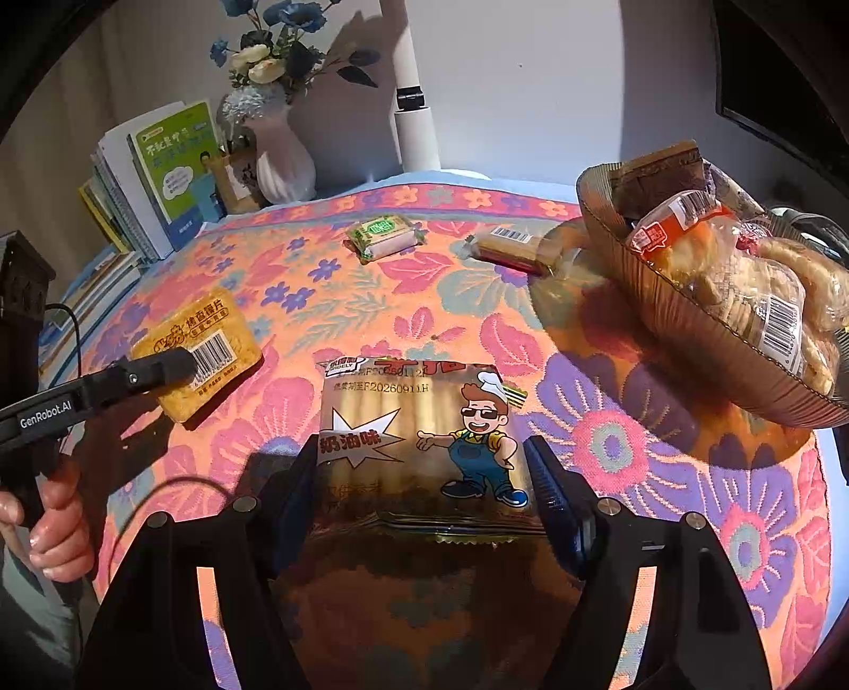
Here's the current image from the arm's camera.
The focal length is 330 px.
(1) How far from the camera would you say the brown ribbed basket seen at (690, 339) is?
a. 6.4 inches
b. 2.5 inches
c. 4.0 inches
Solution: c. 4.0 inches
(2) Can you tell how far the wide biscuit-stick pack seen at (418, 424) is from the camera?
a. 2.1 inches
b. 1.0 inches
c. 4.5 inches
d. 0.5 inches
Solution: c. 4.5 inches
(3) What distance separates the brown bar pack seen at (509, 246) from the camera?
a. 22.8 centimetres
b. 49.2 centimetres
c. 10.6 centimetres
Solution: a. 22.8 centimetres
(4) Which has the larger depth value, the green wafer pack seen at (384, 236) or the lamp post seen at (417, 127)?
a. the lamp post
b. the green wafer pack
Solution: a. the lamp post
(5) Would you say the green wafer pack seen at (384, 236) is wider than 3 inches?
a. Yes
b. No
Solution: b. No
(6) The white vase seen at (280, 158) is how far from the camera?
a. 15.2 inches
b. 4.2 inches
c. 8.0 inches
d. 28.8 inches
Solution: a. 15.2 inches
